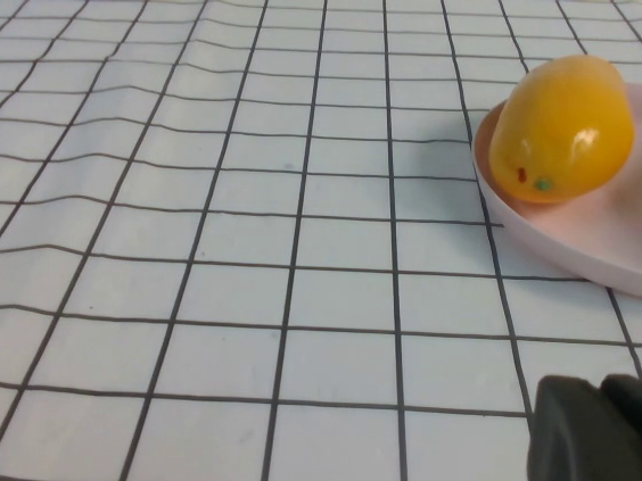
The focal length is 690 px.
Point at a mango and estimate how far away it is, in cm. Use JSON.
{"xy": [561, 130], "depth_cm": 30.3}
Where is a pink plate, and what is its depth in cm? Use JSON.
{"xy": [638, 243], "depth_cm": 32.4}
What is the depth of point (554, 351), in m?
0.28
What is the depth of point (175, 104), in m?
0.42
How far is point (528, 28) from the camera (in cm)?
50.6
